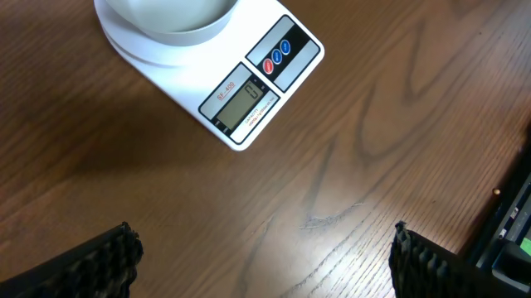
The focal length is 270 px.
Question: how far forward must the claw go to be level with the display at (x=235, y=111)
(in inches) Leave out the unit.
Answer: 7

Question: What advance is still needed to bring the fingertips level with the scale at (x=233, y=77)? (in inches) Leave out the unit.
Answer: 8

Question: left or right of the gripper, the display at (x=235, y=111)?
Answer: left

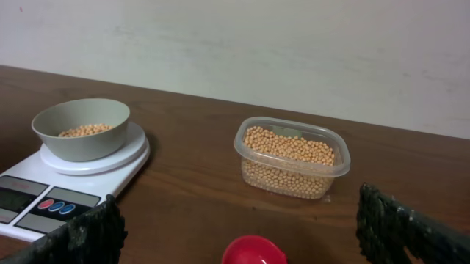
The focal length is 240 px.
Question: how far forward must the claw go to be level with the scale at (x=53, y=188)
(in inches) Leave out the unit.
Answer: 6

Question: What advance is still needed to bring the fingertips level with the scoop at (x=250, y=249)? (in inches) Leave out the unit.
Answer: 4

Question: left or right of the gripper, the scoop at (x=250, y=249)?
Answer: right

